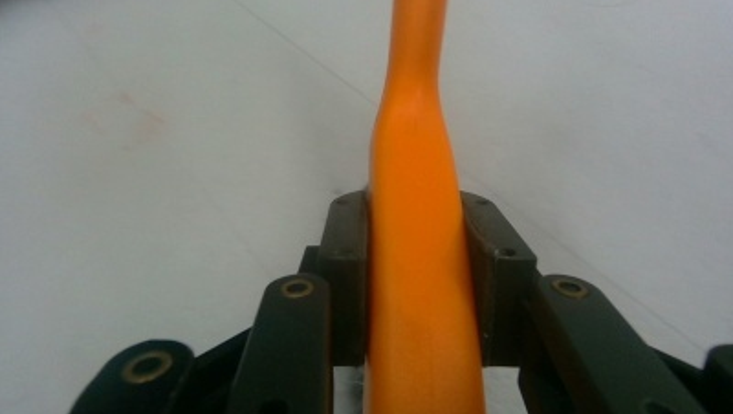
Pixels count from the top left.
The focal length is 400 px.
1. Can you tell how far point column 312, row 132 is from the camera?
I'd say 19.6 centimeters.
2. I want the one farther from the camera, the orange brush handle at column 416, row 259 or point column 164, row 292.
I think point column 164, row 292.
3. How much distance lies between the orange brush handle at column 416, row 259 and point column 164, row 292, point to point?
Best guess: 12.3 centimeters.
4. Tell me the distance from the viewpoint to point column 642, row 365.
5.2 centimeters from the camera.
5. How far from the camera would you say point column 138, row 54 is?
23.9 centimeters, roughly.
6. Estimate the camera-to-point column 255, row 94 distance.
The camera is 21.3 centimeters from point column 255, row 94.
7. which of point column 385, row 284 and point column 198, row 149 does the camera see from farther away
That's point column 198, row 149.
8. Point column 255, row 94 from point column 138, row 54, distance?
Looks like 8.8 centimeters.
